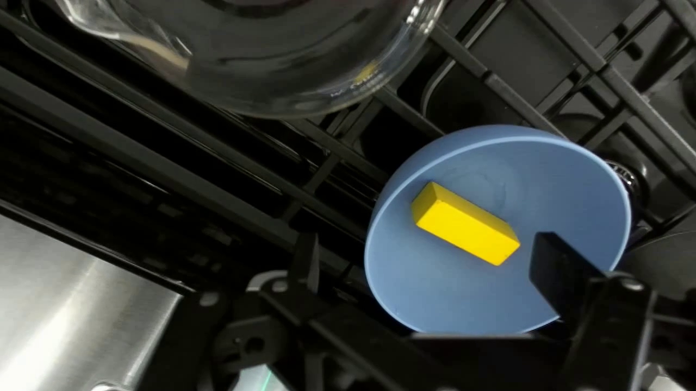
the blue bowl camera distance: 263 mm
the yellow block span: 87 mm
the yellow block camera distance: 295 mm
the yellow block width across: 35 mm
